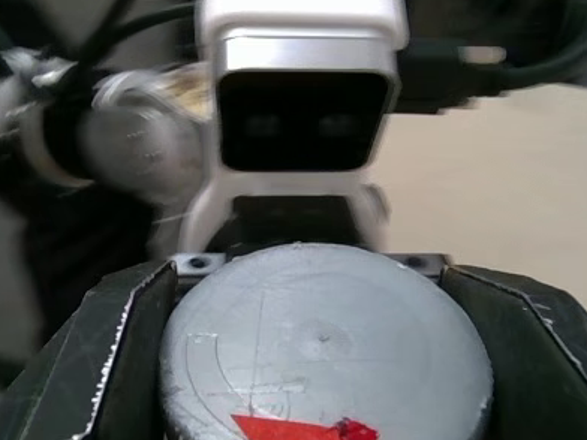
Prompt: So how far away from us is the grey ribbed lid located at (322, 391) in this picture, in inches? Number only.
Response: 3.0

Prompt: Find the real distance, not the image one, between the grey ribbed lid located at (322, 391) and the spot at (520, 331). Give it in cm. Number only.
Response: 2.7

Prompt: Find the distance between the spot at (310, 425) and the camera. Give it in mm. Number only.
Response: 71

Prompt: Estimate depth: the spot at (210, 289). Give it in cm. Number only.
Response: 9.1

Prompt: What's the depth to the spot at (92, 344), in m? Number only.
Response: 0.069

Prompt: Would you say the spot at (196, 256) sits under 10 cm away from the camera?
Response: no

